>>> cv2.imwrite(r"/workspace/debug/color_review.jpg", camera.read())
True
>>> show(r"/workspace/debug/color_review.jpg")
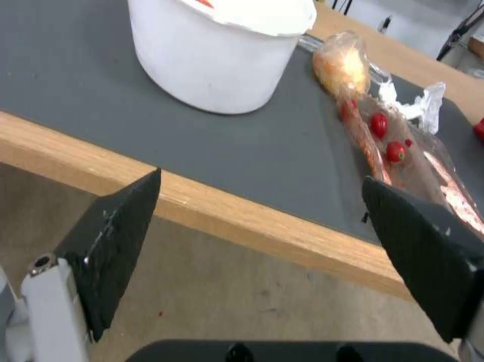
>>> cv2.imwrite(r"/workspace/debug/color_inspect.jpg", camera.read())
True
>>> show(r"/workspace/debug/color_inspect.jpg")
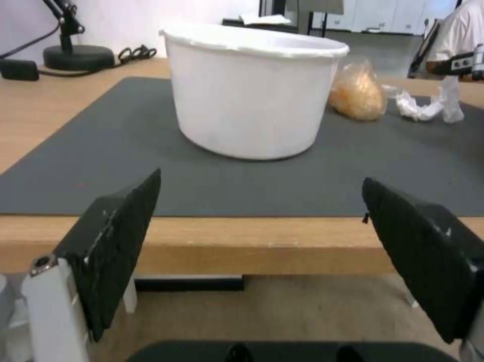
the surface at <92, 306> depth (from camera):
7.0cm
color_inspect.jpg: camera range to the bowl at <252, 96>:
23.4cm
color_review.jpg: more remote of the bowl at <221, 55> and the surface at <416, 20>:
the surface at <416, 20>
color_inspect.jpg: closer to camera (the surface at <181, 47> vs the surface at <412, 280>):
the surface at <412, 280>
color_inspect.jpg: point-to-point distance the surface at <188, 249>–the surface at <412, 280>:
14.0cm
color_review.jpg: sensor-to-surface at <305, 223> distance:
24.3cm
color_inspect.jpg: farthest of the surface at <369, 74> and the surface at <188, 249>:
the surface at <369, 74>
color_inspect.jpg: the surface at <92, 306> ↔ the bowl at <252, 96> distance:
19.4cm
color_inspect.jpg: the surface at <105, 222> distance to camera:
7.8cm
